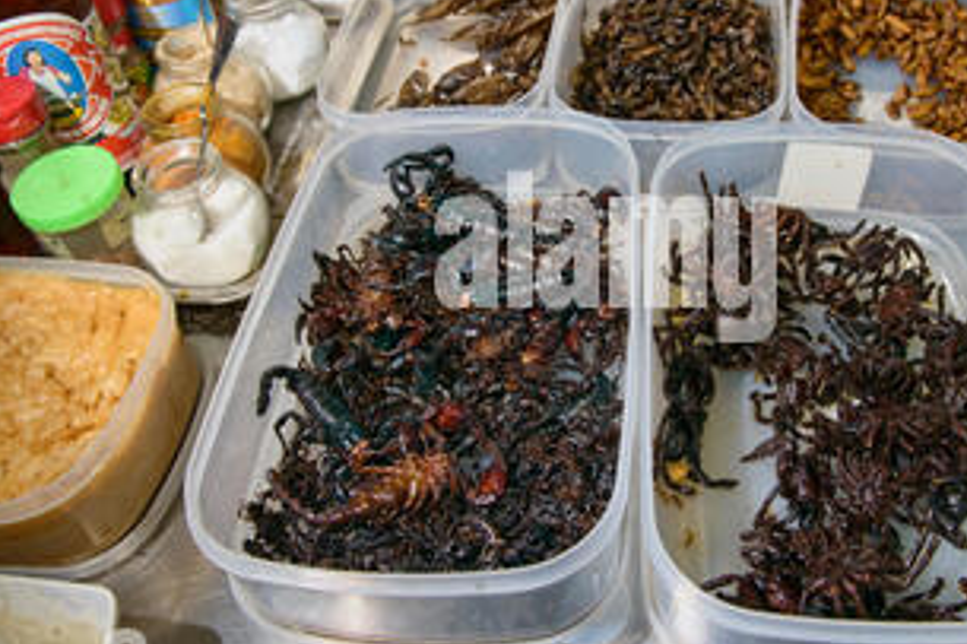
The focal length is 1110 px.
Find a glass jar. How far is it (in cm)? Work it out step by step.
Location: (198, 217)
Edges: (150, 150), (239, 280)
Apparent span = sqrt((239 - 150)^2 + (280 - 150)^2) = 158 px
Actual span ≈ 8.7 cm
Distance from the camera = focal length * actual span / apparent span = 1110 * 8.7 / 158 = 61.1 cm
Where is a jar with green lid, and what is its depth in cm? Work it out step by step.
Location: (77, 204)
Edges: (33, 163), (137, 264)
Apparent span = sqrt((137 - 33)^2 + (264 - 163)^2) = 145 px
Actual span ≈ 7.4 cm
Distance from the camera = focal length * actual span / apparent span = 1110 * 7.4 / 145 = 56.6 cm
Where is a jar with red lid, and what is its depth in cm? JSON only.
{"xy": [7, 125], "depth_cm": 56.4}
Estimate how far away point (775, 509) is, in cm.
56.5
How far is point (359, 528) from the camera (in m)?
0.537
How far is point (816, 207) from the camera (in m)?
0.690
